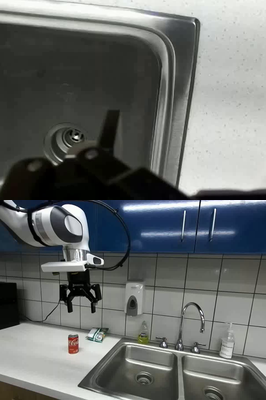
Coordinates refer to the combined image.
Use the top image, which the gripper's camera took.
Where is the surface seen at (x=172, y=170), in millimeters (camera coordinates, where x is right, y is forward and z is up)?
(63, 517, -112)

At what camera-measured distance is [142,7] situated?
446mm

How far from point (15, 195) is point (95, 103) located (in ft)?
1.812

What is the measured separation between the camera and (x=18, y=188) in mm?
100

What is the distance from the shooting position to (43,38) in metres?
0.603

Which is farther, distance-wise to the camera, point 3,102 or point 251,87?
point 3,102

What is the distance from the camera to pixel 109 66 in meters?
0.607

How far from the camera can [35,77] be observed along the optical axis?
63.8 centimetres

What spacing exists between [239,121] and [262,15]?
0.161m

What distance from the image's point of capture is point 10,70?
636 mm

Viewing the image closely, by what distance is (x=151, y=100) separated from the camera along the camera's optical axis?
1.709 feet

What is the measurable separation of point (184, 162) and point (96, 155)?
430 mm

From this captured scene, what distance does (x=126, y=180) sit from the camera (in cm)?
9.5

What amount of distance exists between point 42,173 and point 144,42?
14.73 inches

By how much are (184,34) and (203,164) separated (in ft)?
0.713

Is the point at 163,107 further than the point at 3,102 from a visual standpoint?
No

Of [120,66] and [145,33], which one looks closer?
[145,33]

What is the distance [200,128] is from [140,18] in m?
0.190

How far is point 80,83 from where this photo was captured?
633 mm

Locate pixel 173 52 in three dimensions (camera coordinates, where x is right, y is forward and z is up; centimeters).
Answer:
(5.8, 45.3, 6.7)

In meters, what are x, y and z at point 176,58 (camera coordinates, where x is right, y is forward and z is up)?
(0.063, 0.455, 0.059)
